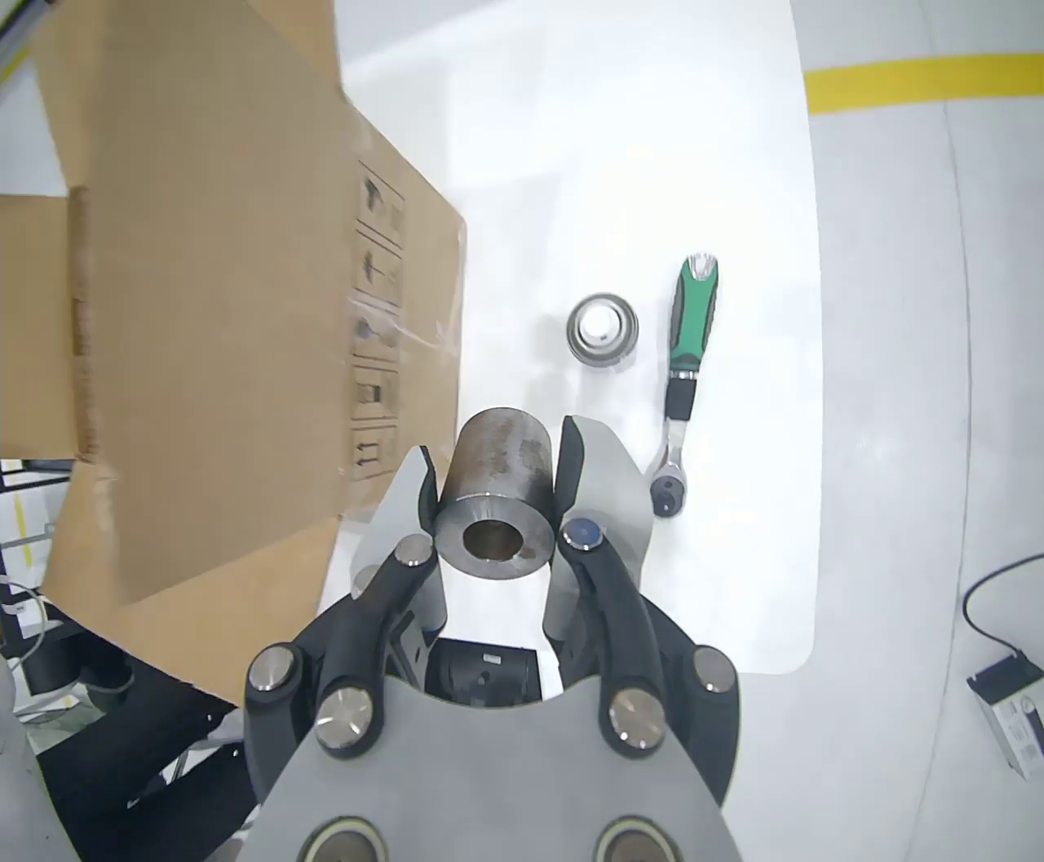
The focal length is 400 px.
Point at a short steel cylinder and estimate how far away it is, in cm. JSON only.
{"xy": [498, 498], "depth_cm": 10.4}
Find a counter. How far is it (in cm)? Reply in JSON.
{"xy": [571, 162], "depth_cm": 32.4}
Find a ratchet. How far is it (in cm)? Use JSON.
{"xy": [684, 385], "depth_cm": 30.1}
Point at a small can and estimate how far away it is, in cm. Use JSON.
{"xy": [601, 329], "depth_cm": 23.3}
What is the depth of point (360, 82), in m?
0.375
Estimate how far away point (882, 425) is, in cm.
77.0
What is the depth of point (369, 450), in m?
0.255
